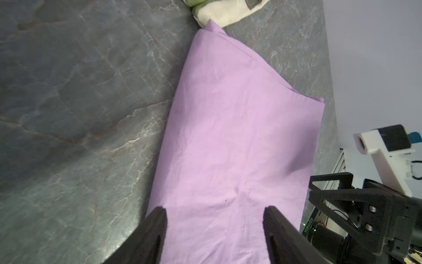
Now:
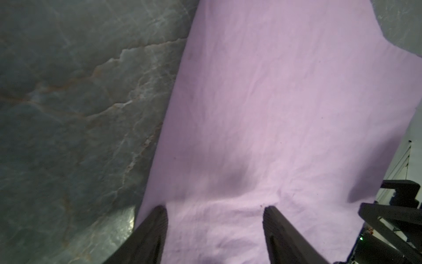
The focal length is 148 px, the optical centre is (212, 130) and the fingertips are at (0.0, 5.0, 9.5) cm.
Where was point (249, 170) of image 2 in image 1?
[215, 176]
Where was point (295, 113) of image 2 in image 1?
[239, 138]
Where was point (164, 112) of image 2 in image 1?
[159, 143]
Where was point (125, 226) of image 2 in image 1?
[132, 223]
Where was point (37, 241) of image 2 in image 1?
[74, 235]
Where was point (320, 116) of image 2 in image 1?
[258, 137]
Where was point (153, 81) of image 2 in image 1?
[152, 125]
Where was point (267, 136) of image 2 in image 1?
[223, 153]
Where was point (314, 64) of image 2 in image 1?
[246, 110]
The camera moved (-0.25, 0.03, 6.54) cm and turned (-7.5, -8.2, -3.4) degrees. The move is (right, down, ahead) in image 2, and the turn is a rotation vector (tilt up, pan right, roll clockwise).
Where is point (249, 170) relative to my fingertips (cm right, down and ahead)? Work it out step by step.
Same point in image 1: (215, 176)
Lens distortion: small
Without the rotation = (215, 176) rotated by (7.5, 8.2, 3.4) degrees = (234, 157)
Parallax in x = 234 - 249 = -15 px
Pixels from centre = 234 - 212 = 22 px
Depth = (focal length * move right - pixels from centre * move ahead) / parallax = (148 * (-0.25) - 22 * 6.54) / (-15) = (-37 - 143.88) / (-15) = -180.88 / (-15) = 12.1 cm
Right of the camera: about 3.0 cm
Down from the camera: about 3.1 cm
From the fingertips = (right, down, depth) - fingertips = (3.0, 3.1, 12.1) - (0.0, 5.0, 9.5) = (3.0, -1.9, 2.6) cm
Between the fingers? no
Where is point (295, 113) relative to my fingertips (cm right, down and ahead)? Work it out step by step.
Same point in image 1: (239, 138)
Lens distortion: small
Without the rotation = (239, 138) rotated by (7.5, 8.2, 3.4) degrees = (262, 121)
Parallax in x = 262 - 295 = -33 px
Pixels from centre = 262 - 212 = 50 px
Depth = (focal length * move right - pixels from centre * move ahead) / parallax = (148 * (-0.25) - 50 * 6.54) / (-33) = (-37 - 327) / (-33) = -364 / (-33) = 11.0 cm
Right of the camera = (x - centre x) * depth / focal length = (295 - 212) * 11.0 / 148 = 6.2 cm
Down from the camera = (y - centre y) * depth / focal length = (113 - 130) * 11.0 / 148 = -1.3 cm
From the fingertips = (right, down, depth) - fingertips = (6.2, -1.3, 11.0) - (0.0, 5.0, 9.5) = (6.2, -6.3, 1.5) cm
Between the fingers? no
